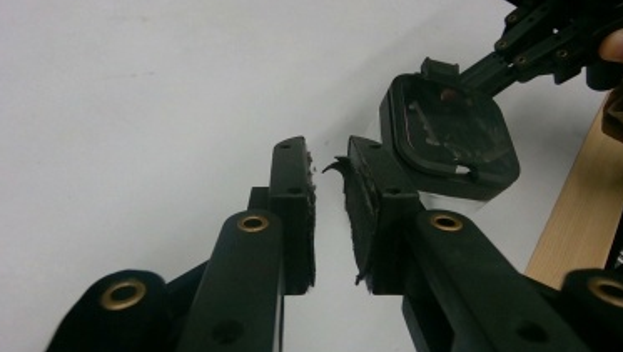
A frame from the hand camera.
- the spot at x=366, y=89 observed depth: 35.4cm
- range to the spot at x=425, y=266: 7.2cm
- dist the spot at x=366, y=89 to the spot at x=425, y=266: 30.2cm
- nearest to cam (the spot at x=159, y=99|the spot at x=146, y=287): the spot at x=146, y=287
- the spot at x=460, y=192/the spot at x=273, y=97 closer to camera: the spot at x=460, y=192
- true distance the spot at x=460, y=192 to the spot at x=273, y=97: 18.0cm
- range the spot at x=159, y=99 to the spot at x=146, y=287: 25.5cm
